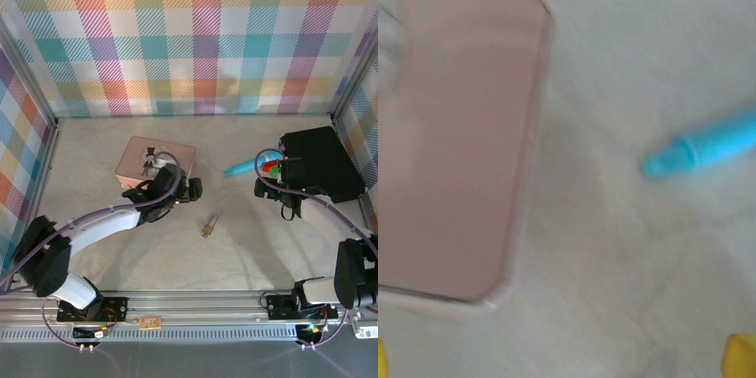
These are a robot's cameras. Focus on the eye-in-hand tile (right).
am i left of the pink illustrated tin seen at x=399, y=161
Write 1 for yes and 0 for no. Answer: 0
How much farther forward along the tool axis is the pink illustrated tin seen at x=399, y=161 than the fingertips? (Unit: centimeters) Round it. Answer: 8 cm.
